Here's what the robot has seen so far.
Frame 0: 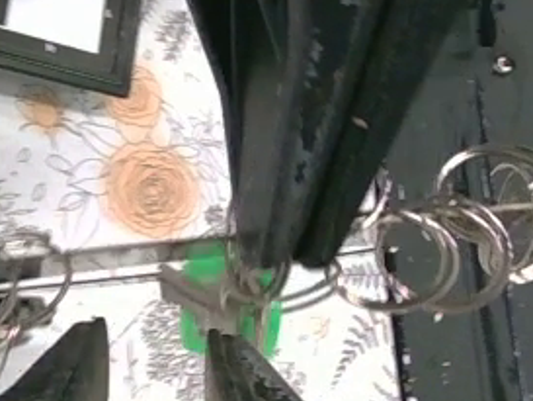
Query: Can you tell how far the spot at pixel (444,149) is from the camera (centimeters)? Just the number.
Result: 41.7
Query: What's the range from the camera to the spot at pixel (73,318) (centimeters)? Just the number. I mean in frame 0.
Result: 31.6
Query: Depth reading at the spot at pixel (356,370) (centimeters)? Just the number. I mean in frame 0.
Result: 36.7
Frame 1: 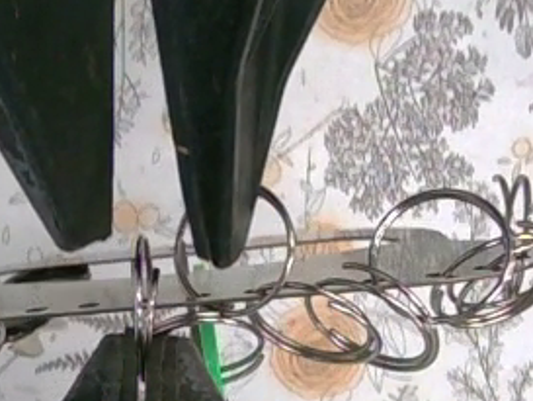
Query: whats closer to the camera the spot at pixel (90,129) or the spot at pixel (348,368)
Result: spot at pixel (90,129)
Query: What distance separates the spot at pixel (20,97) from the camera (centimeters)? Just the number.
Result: 11.0
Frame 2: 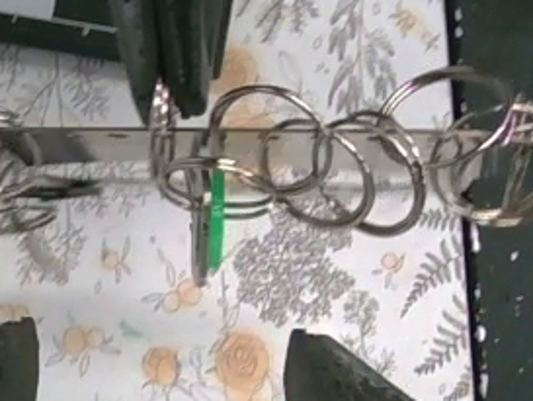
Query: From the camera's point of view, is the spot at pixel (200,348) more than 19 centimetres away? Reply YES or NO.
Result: YES.
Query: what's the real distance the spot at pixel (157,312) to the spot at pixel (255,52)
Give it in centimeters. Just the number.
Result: 14.4
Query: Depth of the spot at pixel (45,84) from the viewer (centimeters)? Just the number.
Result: 42.6
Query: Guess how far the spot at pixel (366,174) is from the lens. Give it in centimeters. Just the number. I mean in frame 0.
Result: 12.1
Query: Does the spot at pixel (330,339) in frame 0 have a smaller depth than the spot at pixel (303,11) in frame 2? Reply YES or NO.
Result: YES.
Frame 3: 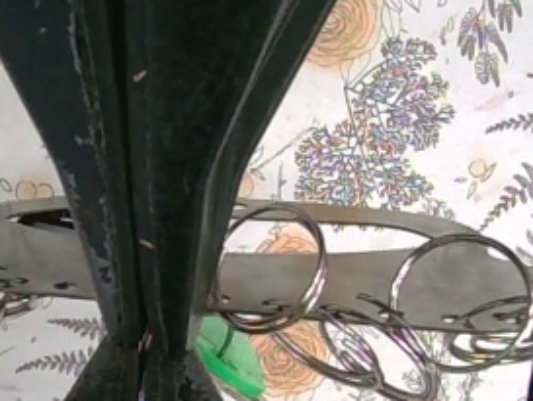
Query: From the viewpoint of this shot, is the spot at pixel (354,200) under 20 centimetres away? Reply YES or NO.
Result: NO.
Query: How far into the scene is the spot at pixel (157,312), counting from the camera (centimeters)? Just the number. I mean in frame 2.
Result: 41.2
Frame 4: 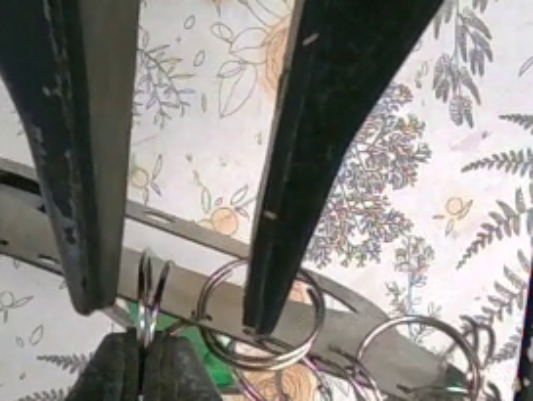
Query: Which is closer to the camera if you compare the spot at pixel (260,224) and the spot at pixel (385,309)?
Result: spot at pixel (260,224)
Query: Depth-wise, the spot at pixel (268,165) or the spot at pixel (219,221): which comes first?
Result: spot at pixel (268,165)
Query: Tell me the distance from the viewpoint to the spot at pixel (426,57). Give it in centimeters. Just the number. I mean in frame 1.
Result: 34.5
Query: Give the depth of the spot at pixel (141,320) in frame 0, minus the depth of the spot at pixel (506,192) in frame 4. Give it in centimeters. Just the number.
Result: -6.1
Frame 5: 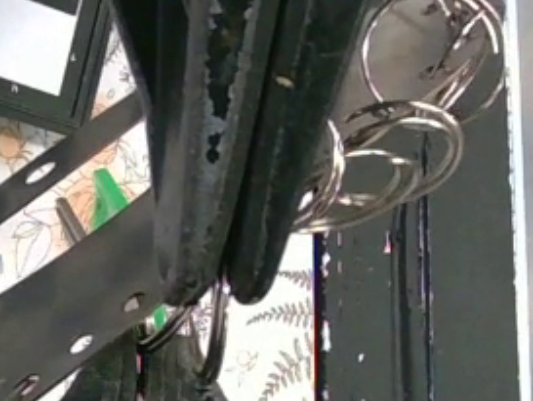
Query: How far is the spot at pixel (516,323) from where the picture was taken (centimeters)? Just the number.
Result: 46.7
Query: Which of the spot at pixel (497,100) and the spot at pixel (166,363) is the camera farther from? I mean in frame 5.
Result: spot at pixel (497,100)
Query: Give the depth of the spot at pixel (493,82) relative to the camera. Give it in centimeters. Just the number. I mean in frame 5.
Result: 48.4
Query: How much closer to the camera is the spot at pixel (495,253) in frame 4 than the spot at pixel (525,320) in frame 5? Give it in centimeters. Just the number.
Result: 8.1
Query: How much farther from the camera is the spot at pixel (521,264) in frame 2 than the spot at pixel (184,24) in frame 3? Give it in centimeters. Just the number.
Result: 35.7
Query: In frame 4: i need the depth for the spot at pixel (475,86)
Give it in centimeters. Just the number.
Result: 38.1
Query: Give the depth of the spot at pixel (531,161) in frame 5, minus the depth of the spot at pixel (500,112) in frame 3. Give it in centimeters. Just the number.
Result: 12.1
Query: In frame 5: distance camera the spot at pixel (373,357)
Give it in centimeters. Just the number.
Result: 42.3
